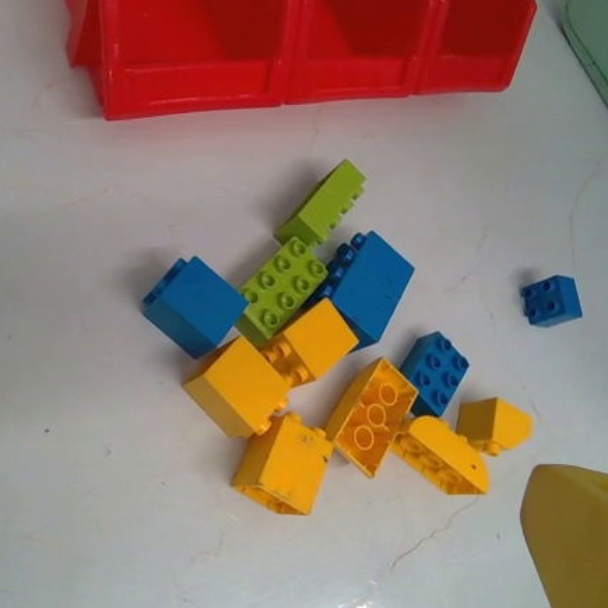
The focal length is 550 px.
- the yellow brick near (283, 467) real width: 1.6 in
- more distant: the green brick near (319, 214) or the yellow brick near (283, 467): The green brick
